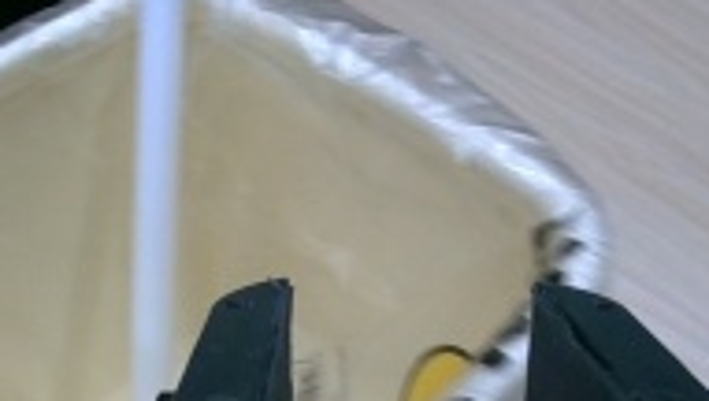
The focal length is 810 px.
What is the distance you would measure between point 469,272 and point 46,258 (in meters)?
0.13

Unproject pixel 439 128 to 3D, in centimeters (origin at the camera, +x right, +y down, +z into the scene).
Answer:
(1.8, -1.5, 17.6)

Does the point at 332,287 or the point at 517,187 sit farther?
the point at 332,287

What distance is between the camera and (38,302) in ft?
0.81

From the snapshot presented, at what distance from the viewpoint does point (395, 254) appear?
21.9 centimetres

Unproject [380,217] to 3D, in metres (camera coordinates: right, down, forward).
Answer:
(0.007, 0.005, 0.215)

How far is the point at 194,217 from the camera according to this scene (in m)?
0.27

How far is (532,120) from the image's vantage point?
0.40 m

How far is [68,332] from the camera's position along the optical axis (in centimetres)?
26.0

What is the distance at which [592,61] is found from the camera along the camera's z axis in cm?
42.5

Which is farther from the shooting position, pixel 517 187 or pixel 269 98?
pixel 269 98

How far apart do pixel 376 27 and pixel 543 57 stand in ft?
0.82

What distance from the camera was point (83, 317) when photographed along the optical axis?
26.1cm

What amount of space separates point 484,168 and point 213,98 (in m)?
0.10

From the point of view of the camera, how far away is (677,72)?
16.32 inches

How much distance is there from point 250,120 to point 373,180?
4.4 cm

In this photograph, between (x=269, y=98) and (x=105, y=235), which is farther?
(x=105, y=235)
